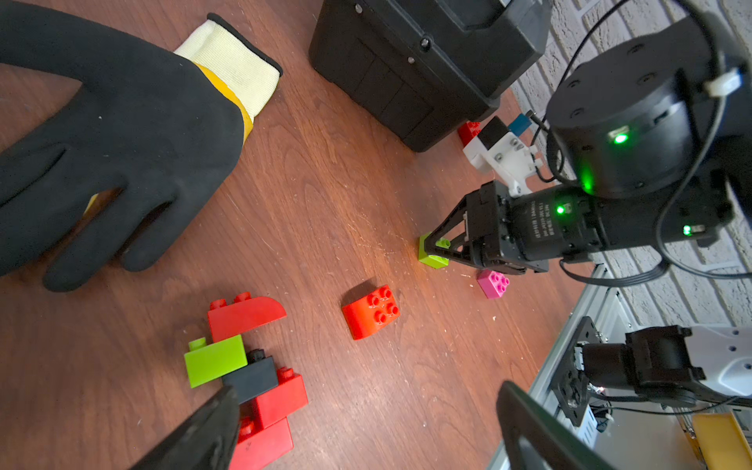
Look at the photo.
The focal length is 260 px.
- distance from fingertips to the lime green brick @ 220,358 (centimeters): 12
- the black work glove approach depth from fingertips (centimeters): 15
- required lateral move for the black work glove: left
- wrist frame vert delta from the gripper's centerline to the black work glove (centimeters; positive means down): -7
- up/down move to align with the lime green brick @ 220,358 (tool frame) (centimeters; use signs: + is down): 5
